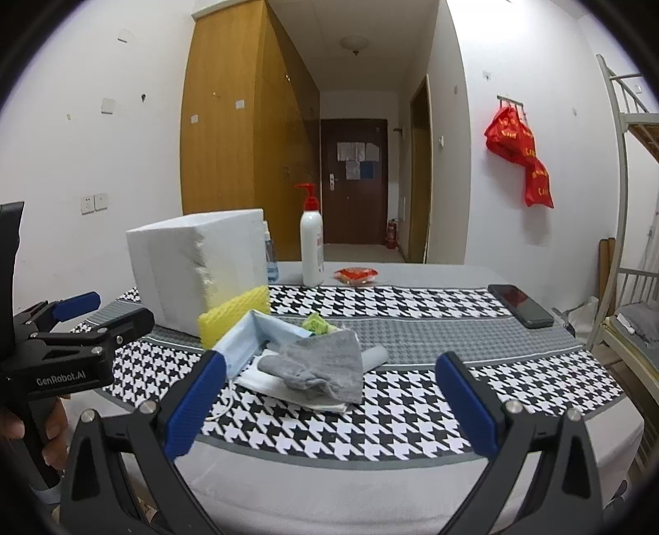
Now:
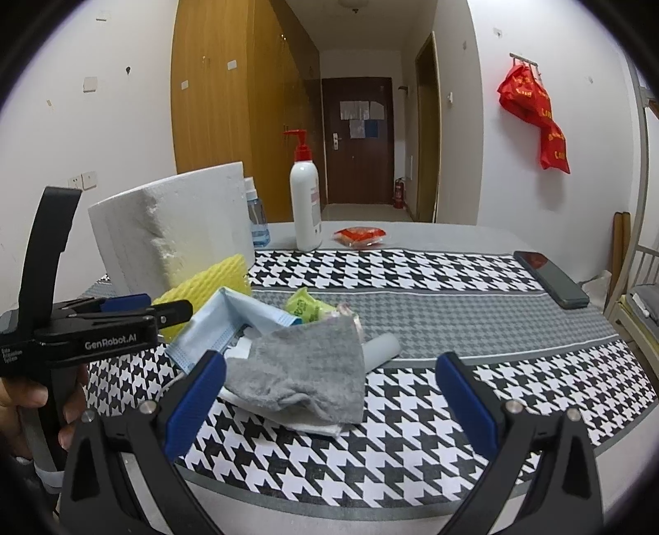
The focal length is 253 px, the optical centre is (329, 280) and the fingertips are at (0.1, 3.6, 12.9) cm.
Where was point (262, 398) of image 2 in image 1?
[295, 378]
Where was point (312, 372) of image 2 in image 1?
[326, 367]
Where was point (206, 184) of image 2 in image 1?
[236, 226]
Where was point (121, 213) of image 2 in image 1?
[167, 243]
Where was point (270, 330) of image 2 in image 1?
[292, 340]
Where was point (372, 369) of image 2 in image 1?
[367, 371]
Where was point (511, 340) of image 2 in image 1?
[477, 352]
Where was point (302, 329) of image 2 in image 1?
[317, 339]
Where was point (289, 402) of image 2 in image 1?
[312, 383]
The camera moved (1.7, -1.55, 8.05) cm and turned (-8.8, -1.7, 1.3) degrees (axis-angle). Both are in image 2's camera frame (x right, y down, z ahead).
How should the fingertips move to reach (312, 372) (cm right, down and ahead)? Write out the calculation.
Match in image 1: (326, 367)
Lens distortion: small
Without the rotation = (326, 367) rotated by (8.8, 1.7, -1.3) degrees = (335, 325)
Parallax in y = 325 - 372 = -47 px
Pixels from centre = 325 - 280 = 45 px
Depth = (focal length × move down - pixels from centre × move ahead) / parallax = (253 × (-1.55) - 45 × 8.05) / (-47) = (-392.15 - 362.25) / (-47) = -754.4 / (-47) = 16.1 cm
Right of the camera ≈ -1.1 cm
Down from the camera ≈ 6.2 cm
Offset = (right, down, depth) - fingertips = (-1.1, 6.2, 16.1) - (0.1, 3.6, 12.9) = (-1.2, 2.6, 3.2) cm
Would the fingertips close on that exact spot? no
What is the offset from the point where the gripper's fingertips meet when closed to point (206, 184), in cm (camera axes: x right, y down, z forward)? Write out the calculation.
Match in image 1: (236, 226)
Lens distortion: too large to triangulate
Depth ≈ 25.3 cm
Right of the camera ≈ -14.4 cm
Down from the camera ≈ -11.2 cm
Offset = (right, down, depth) - fingertips = (-14.4, -11.2, 25.3) - (0.1, 3.6, 12.9) = (-14.5, -14.8, 12.4) cm
Would the fingertips close on that exact spot? no
